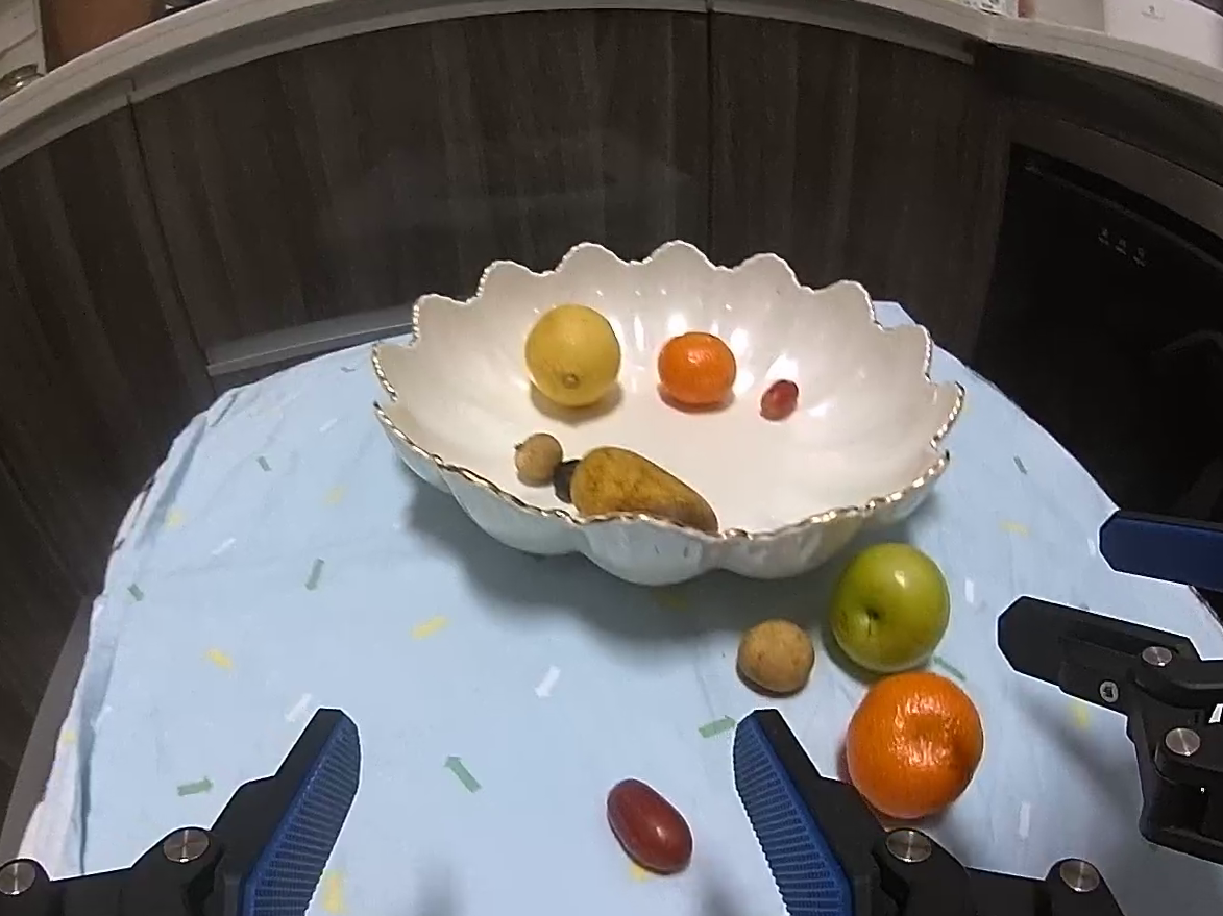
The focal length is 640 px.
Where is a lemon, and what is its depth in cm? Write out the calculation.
Position in the image: (573, 353)
Edge pixels: (531, 377), (614, 335)
Apparent size = √((614 - 531)² + (377 - 335)²) = 93 px
Real size ≈ 5.0 cm
Depth = focal length × real size / apparent size = 640 × 5.0 / 93 = 34.4 cm
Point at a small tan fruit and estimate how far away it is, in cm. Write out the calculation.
Position in the image: (776, 654)
Edge pixels: (766, 692), (784, 620)
Apparent size = √((784 - 766)² + (692 - 620)²) = 74 px
Real size ≈ 2.6 cm
Depth = focal length × real size / apparent size = 640 × 2.6 / 74 = 22.5 cm
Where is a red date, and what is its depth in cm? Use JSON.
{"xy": [649, 828], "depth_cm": 17.4}
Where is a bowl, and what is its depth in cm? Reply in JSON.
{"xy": [800, 486], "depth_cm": 29.7}
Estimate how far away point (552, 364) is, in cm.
32.3
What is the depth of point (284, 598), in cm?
26.7
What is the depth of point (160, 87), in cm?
42.1
